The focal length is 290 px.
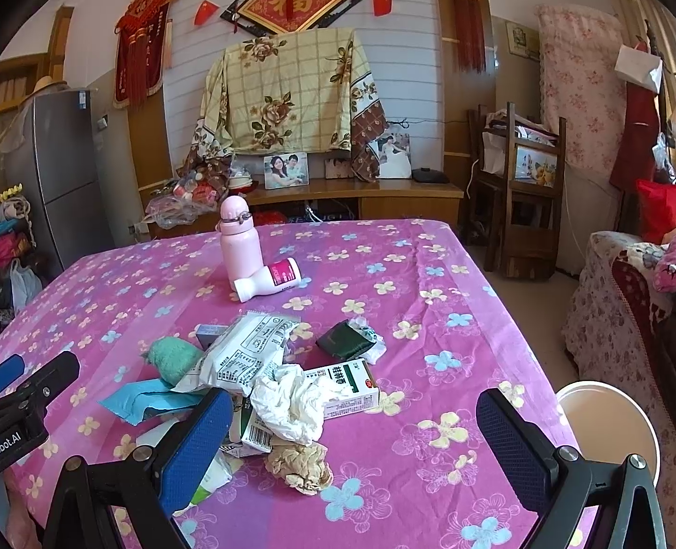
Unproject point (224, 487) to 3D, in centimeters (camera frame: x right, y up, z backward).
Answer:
(-10.7, -18.8, -19.5)

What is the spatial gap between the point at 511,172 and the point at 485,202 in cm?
36.5

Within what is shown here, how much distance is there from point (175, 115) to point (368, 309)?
6.213ft

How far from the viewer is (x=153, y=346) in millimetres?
271

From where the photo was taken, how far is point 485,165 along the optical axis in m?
1.411

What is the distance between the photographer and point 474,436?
226 mm

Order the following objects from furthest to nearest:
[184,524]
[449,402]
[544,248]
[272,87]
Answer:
[272,87], [544,248], [449,402], [184,524]

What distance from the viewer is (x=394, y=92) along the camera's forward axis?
144.8 centimetres

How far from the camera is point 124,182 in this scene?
1668 mm

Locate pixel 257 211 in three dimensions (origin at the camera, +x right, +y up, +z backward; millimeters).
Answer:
(-454, 364, -1576)

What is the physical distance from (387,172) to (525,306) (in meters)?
1.047

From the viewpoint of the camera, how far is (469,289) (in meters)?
0.464

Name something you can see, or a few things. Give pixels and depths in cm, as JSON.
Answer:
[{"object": "medicine box", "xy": [348, 385], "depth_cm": 27.0}, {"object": "large printed wrapper", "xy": [249, 352], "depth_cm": 25.8}, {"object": "crumpled white tissue", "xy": [291, 401], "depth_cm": 22.5}, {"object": "pink flask", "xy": [240, 244], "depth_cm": 45.9}, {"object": "brownish paper wad", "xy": [301, 467], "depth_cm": 18.5}, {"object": "pink flowered cloth", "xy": [441, 305], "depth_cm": 42.7}]

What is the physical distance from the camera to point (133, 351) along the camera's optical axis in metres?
0.369

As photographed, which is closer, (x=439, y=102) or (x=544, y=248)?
(x=544, y=248)

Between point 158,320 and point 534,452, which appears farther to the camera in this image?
point 158,320

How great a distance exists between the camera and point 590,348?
2.146ft

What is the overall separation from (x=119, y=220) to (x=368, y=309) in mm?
2325
